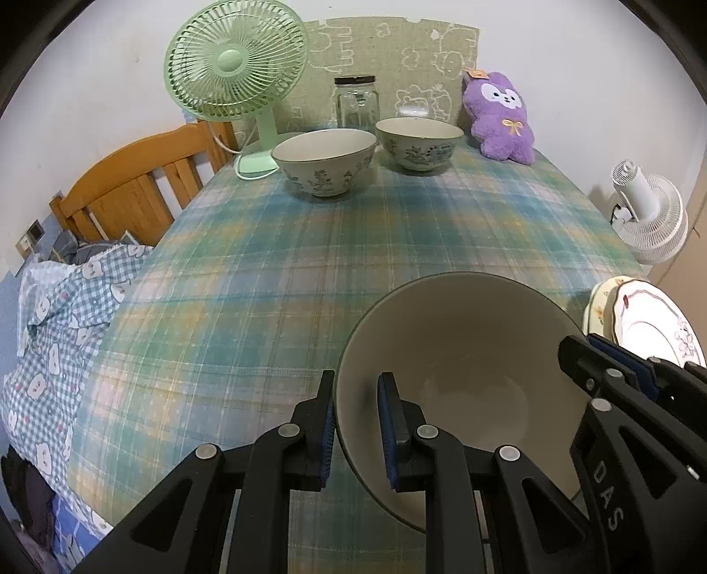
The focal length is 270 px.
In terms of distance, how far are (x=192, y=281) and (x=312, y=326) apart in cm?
15.1

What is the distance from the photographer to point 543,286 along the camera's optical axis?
0.214 m

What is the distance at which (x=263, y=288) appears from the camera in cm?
23.3

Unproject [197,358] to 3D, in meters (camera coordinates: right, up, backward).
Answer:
(-0.130, -0.041, -0.192)

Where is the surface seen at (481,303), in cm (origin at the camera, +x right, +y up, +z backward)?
(6.7, 0.2, -13.6)

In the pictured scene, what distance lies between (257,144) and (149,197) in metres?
0.449

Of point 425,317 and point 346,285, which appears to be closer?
point 425,317

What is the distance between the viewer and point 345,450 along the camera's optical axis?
84 mm

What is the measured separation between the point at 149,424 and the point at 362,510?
0.173 metres

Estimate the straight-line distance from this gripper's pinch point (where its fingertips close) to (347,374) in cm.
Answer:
2.6

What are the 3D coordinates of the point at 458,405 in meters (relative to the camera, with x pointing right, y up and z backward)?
(0.058, -0.056, -0.140)

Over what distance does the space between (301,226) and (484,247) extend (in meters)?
0.197

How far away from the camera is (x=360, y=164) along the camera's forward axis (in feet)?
0.870

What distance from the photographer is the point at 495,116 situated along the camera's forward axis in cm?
35.6

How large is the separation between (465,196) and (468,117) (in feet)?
1.111

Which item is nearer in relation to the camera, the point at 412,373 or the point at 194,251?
the point at 412,373

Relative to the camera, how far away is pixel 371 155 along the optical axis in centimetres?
27.0

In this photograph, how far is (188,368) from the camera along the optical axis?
0.187 m

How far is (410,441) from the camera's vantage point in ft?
0.240

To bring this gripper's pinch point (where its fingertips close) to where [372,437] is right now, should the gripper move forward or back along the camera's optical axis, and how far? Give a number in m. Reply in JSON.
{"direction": "back", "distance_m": 0.023}

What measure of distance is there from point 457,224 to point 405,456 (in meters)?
0.263

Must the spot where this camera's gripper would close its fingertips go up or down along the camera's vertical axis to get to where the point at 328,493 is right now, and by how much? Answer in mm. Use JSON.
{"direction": "down", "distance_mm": 74}

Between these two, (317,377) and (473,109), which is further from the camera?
(473,109)

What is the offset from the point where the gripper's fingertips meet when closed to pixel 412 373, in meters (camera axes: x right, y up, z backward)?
(0.030, 0.000, -0.010)

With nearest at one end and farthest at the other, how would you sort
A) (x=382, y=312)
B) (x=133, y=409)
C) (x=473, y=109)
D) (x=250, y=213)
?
(x=382, y=312) < (x=133, y=409) < (x=250, y=213) < (x=473, y=109)

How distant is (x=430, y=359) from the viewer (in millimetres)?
144

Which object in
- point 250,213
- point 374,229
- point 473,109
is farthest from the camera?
point 473,109
